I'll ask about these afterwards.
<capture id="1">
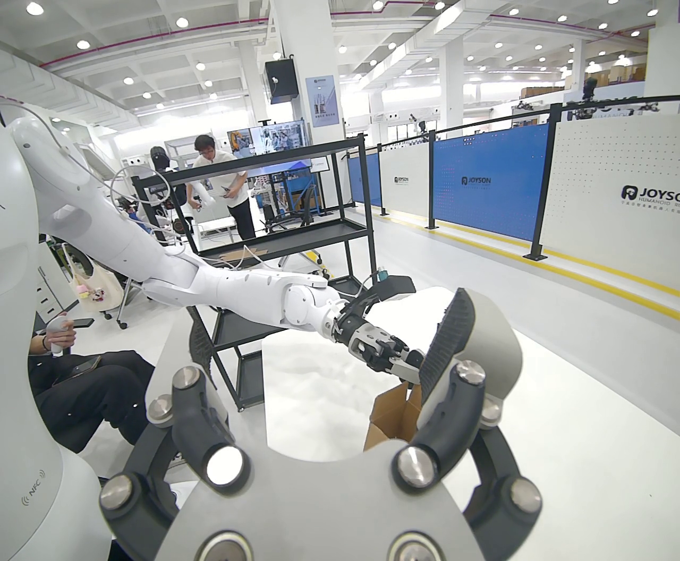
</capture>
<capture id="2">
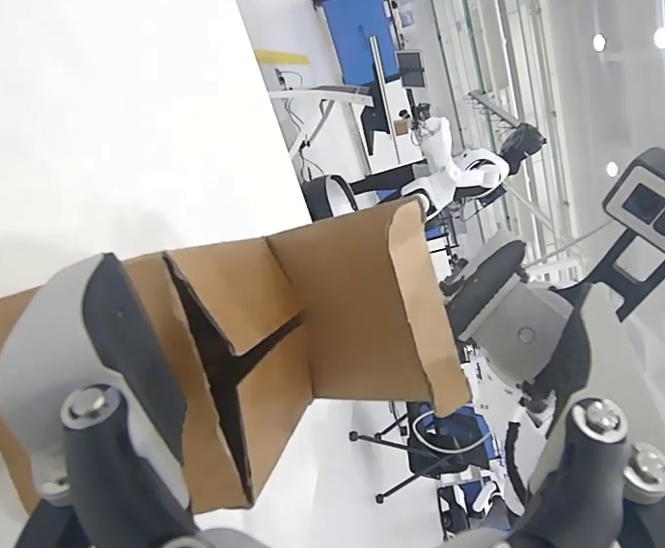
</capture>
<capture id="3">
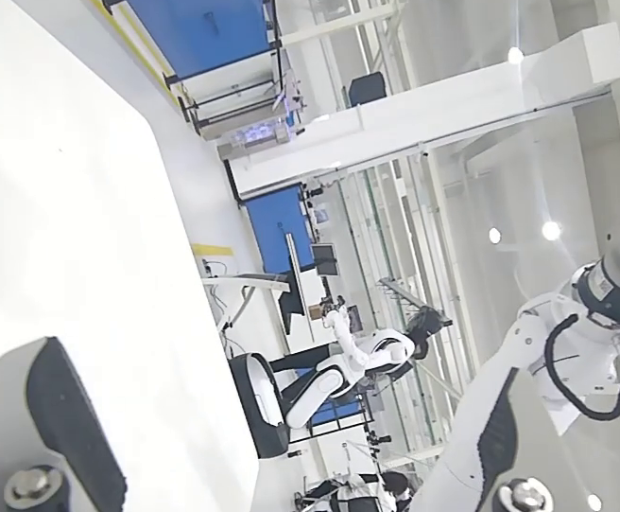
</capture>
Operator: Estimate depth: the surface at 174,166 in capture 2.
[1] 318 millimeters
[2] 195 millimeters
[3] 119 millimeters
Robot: [1] 318 millimeters
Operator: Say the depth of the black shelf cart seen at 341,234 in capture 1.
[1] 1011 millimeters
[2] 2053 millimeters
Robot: [1] 1011 millimeters
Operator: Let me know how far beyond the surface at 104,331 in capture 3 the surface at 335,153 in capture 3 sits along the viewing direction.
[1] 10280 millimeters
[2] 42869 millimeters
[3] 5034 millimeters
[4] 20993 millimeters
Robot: [3] 5034 millimeters
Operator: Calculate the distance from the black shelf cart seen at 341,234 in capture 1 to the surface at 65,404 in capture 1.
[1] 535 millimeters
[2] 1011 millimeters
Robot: [2] 1011 millimeters
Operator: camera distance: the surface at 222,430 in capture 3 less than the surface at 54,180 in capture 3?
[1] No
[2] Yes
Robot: [1] No
